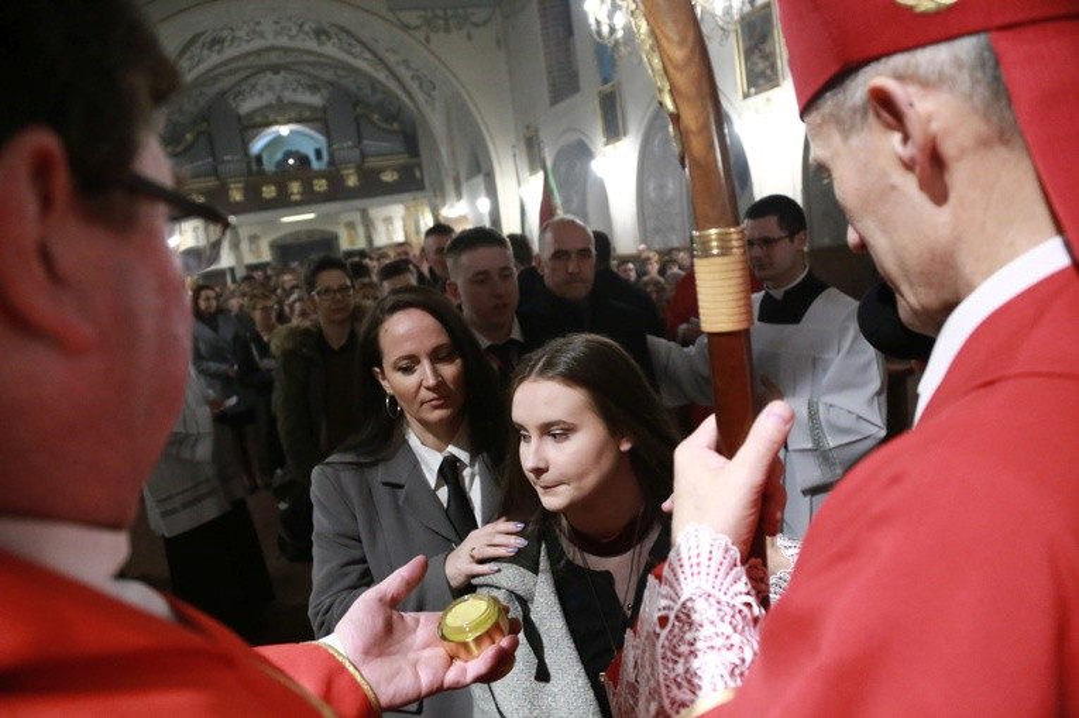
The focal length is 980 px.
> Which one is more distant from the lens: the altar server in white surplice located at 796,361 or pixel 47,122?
Probably the altar server in white surplice located at 796,361.
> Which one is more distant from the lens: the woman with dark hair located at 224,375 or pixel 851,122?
Probably the woman with dark hair located at 224,375.
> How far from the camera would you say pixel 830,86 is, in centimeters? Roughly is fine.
114 centimetres from the camera.
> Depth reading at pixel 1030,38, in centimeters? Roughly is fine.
Estimated at 101 centimetres.
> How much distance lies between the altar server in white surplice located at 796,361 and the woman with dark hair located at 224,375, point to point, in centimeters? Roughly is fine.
roughly 293 centimetres
